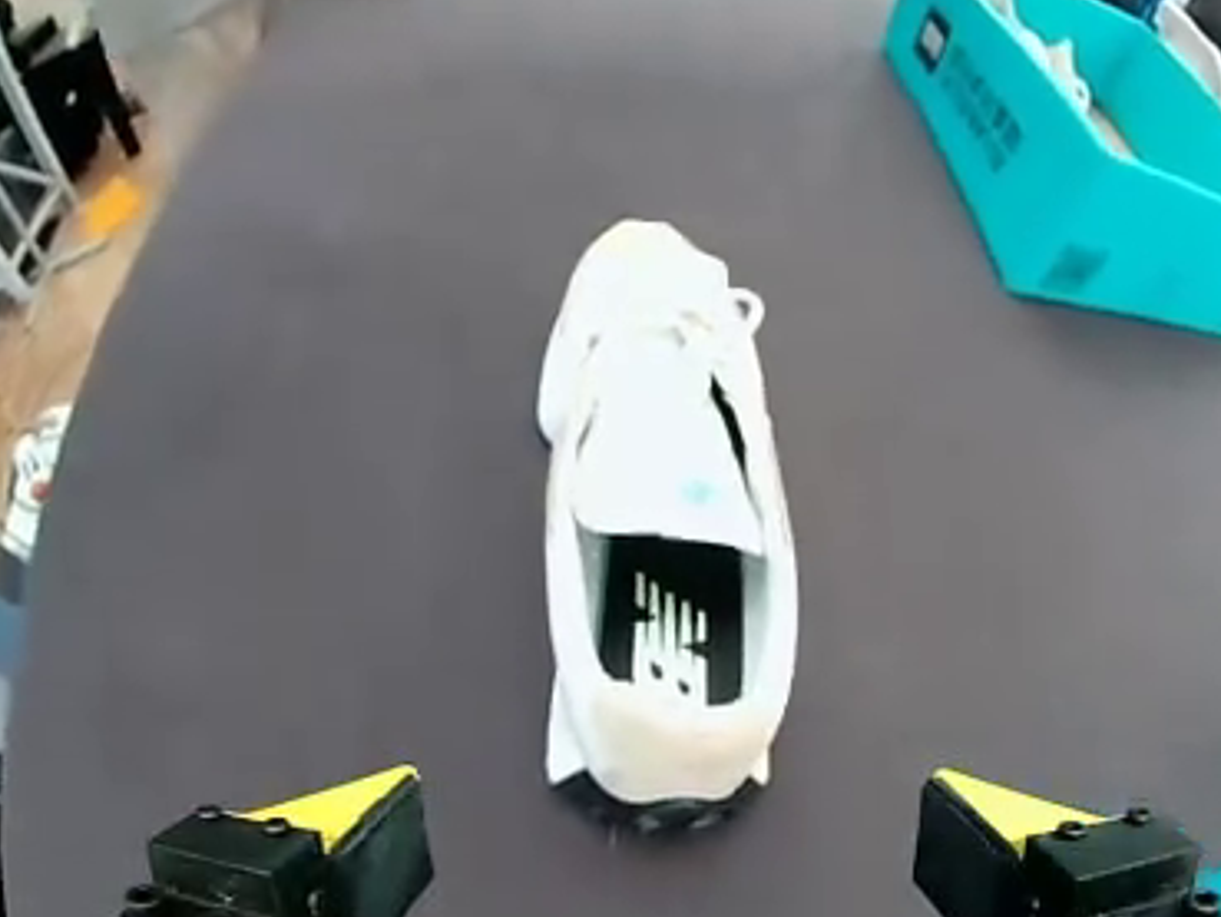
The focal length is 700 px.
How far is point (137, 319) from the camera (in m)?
0.354
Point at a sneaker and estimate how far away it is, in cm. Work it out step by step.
Position in the image: (663, 494)
Opposite edges: (542, 528), (787, 523)
Size in the image = √((787 - 542)² + (528 - 523)²) = 245 px
True size ≈ 8.9 cm
Distance = focal length × true size / size in the image = 700 × 8.9 / 245 = 25.4 cm
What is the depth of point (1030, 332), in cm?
42.8
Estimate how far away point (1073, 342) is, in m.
0.432
